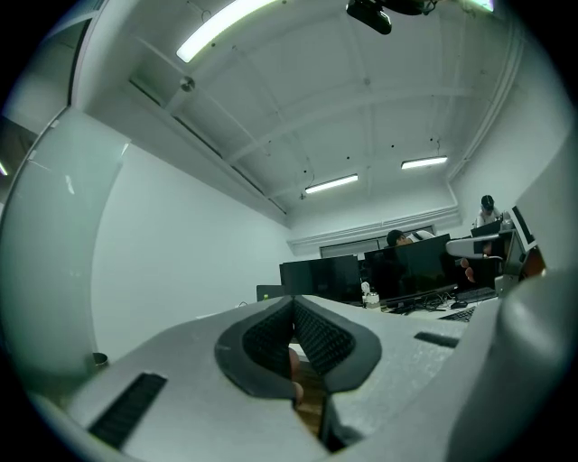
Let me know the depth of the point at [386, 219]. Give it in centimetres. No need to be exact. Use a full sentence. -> The distance between the lens and the point at [386, 219] is 308 centimetres.
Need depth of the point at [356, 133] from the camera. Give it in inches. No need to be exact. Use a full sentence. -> From the viewpoint of this photo, the point at [356, 133] is 87 inches away.
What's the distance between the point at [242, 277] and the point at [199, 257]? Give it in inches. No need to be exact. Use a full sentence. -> The Euclidean distance from the point at [242, 277] to the point at [199, 257] measures 33 inches.
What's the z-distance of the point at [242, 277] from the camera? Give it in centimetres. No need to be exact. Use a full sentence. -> The camera sees the point at [242, 277] at a depth of 220 centimetres.
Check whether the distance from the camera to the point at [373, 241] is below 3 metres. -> No
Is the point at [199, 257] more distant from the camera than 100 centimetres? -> Yes
